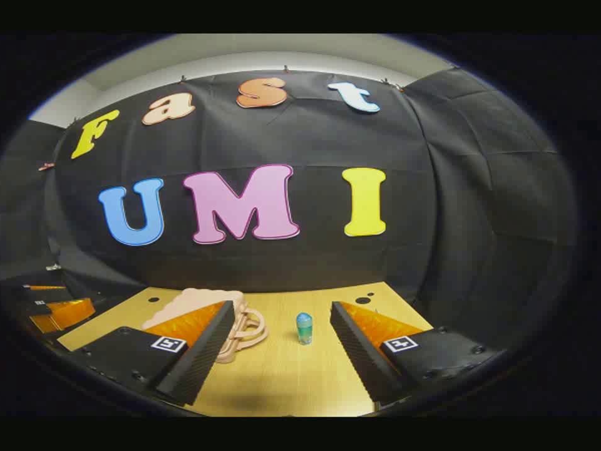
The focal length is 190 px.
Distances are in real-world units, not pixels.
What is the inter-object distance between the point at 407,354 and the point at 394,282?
0.841 m

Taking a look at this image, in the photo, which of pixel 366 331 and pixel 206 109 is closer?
pixel 366 331

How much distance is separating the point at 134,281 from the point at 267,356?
0.763 meters

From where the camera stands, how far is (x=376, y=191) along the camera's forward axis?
64.3 cm

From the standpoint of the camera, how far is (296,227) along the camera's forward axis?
0.633 metres

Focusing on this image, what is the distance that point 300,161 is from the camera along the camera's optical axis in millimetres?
598

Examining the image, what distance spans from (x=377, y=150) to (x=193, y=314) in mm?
762

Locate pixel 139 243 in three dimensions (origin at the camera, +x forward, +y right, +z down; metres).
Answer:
(0.564, -0.660, 0.070)

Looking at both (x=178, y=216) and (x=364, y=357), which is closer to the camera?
(x=364, y=357)

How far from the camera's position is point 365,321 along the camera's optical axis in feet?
0.340

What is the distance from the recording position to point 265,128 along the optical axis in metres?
0.565

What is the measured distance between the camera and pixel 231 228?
23.69 inches

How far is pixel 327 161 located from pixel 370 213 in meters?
0.259

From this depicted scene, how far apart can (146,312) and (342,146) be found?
1.027m

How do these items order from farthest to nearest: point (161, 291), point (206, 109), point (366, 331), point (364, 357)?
point (161, 291) > point (206, 109) > point (366, 331) > point (364, 357)

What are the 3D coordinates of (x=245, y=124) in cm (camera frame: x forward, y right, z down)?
(55.2, -17.8, -40.9)

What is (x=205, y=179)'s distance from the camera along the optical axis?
1.804 feet

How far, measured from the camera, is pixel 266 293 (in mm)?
730

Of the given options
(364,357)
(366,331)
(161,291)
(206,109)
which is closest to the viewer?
(364,357)

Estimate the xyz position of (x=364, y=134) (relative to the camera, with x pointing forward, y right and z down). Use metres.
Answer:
(0.610, 0.259, -0.401)

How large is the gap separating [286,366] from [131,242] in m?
0.787

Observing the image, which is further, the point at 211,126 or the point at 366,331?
the point at 211,126

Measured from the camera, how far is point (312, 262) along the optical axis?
0.679 metres
